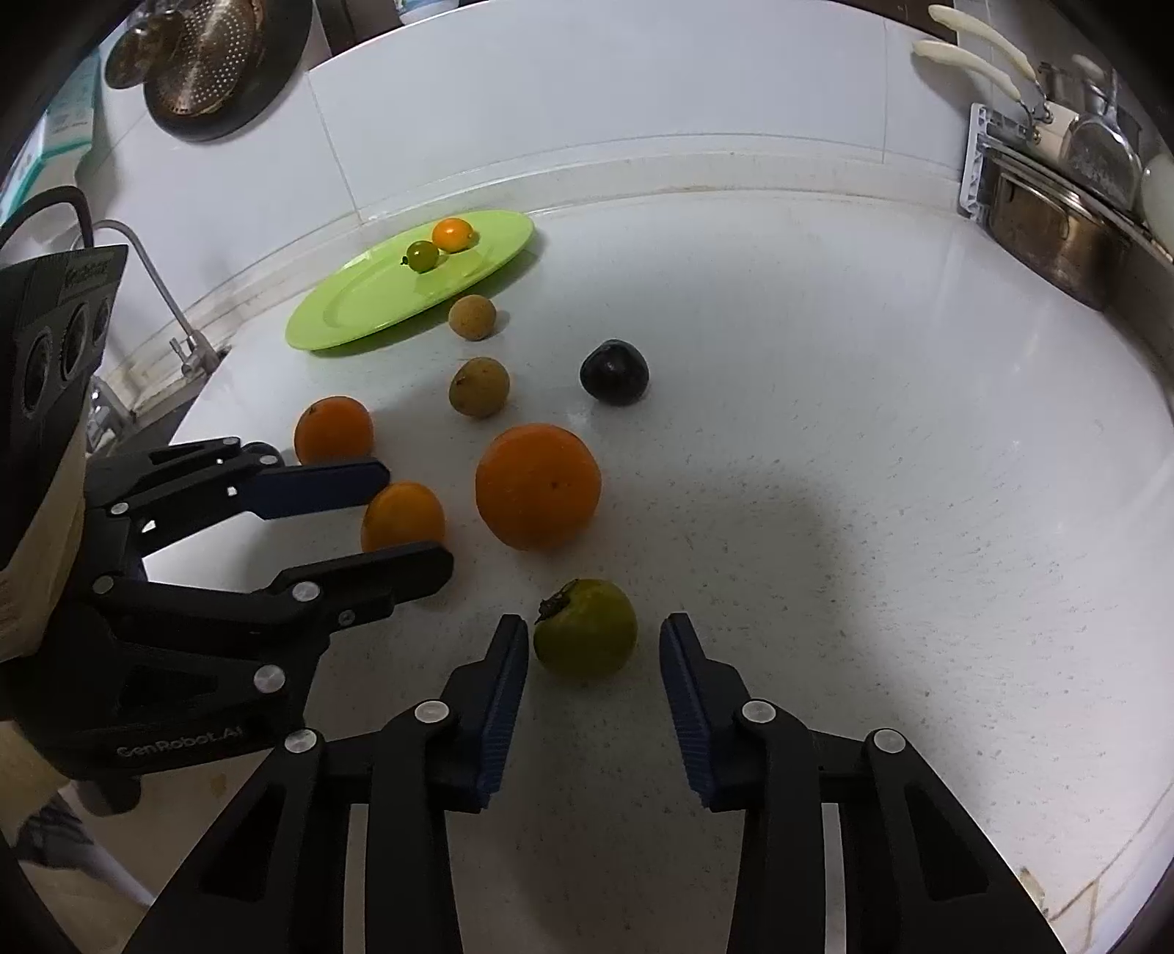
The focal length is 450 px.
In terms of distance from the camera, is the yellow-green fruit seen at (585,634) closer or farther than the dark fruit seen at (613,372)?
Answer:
closer
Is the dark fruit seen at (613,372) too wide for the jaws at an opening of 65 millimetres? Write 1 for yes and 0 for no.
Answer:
0
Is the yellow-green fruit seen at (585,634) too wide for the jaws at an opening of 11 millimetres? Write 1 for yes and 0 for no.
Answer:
1
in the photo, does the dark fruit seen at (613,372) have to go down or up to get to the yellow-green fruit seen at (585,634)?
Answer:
down
